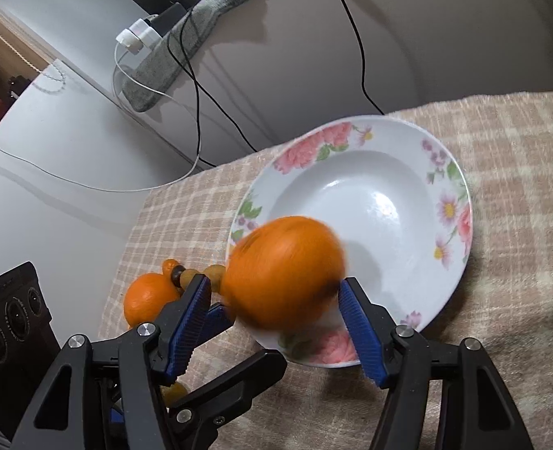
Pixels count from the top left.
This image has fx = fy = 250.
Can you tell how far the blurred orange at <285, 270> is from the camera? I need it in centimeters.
Somewhere near 11.3 cm.
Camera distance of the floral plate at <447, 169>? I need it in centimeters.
It's 12.2 cm away.
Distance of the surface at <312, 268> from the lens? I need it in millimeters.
Its depth is about 115 mm.
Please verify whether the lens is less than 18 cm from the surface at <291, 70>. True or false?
false
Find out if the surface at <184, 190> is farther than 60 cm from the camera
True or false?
false
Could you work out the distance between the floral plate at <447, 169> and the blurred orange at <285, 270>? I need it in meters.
It's about 0.111 m.
